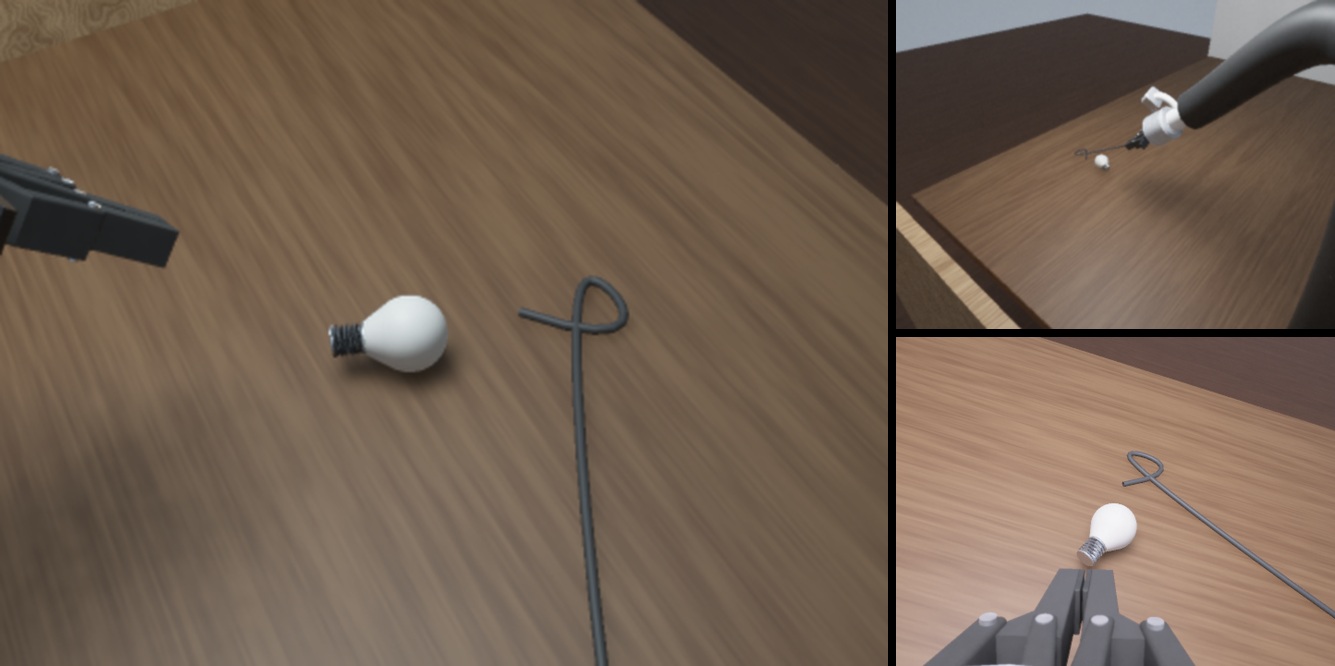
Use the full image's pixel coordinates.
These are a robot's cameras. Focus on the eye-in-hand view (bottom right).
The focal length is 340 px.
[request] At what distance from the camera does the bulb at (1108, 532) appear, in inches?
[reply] From where the picture was taken, the bulb at (1108, 532) is about 10.2 in away.
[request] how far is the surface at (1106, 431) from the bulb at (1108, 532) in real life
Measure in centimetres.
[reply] In the real scene, the bulb at (1108, 532) and the surface at (1106, 431) are separated by 15.3 cm, point to point.
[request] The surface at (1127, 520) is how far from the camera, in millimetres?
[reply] The surface at (1127, 520) sits 265 mm from the camera.
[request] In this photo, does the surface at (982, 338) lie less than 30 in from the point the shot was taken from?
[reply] yep
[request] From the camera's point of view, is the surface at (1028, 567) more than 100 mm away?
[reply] yep
